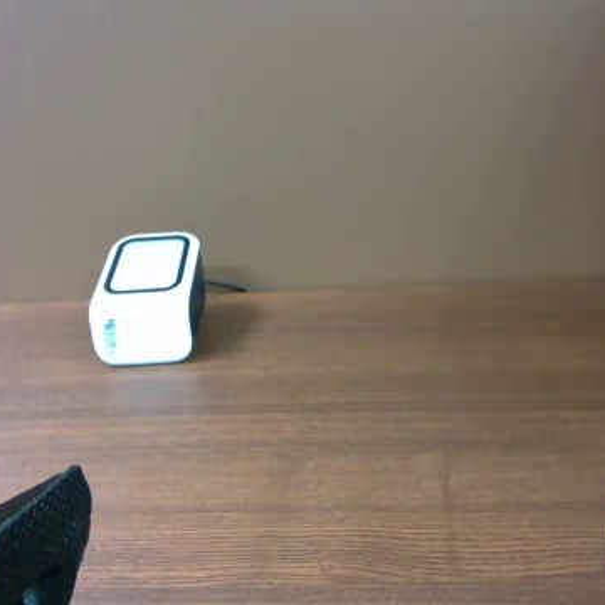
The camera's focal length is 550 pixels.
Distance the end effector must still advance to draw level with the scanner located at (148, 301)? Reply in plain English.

363 millimeters from the fingertips.

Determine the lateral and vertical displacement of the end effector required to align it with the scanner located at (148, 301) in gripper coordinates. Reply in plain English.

You'd move 183 millimeters left and 129 millimeters down.

